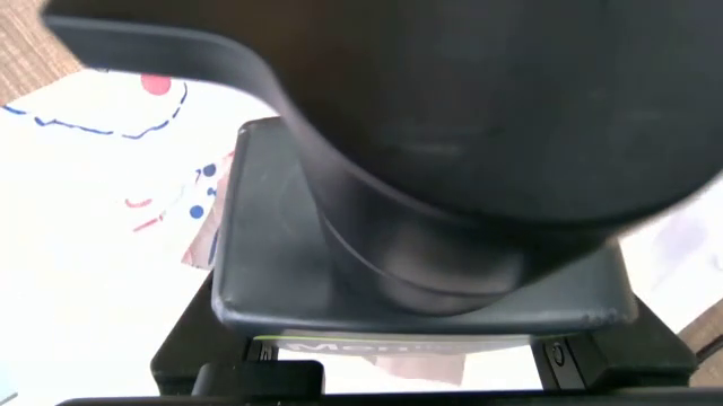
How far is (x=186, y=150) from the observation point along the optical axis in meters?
0.178

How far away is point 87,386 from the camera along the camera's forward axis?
0.169 meters

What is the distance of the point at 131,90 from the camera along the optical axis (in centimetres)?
15.2

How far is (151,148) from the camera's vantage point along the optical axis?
0.557 ft

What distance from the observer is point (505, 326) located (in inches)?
2.49

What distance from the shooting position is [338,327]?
0.203 feet

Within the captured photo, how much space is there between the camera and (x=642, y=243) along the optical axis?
21.4cm

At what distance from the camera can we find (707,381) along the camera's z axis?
213mm

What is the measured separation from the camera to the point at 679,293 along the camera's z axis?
21.3cm
